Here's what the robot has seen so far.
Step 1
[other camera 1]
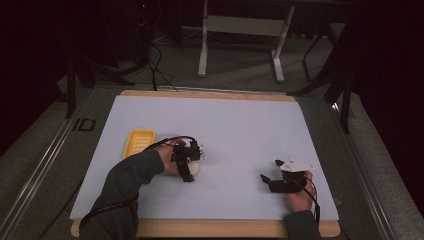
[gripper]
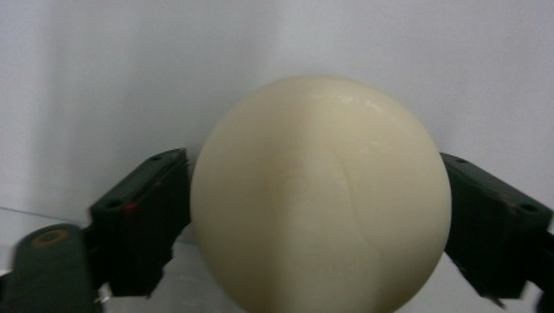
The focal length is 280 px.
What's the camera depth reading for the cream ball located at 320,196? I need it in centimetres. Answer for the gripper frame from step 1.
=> Its depth is about 6.1 cm.
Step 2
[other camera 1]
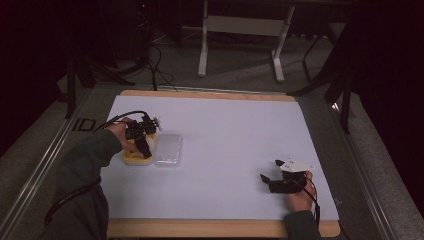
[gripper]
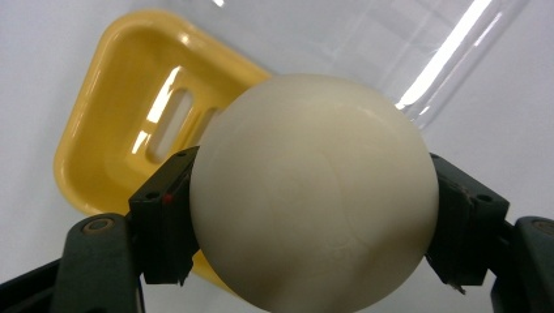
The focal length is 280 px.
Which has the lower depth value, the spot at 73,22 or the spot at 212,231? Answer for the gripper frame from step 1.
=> The spot at 212,231 is nearer.
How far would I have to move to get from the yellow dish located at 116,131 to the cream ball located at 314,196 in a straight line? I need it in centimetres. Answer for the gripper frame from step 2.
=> ~11.6 cm
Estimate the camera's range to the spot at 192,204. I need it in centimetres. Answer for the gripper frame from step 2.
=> Approximately 7.2 cm.
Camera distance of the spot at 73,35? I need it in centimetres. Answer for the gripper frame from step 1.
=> Close to 9.8 cm.
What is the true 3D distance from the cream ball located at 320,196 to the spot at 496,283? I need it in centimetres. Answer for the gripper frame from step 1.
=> About 4.5 cm apart.
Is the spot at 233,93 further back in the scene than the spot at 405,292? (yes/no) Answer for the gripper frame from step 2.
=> no
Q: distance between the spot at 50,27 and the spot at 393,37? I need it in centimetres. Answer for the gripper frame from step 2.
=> It comes to 16.8 cm.
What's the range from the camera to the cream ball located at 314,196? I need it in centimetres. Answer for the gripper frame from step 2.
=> Its depth is about 5.9 cm.
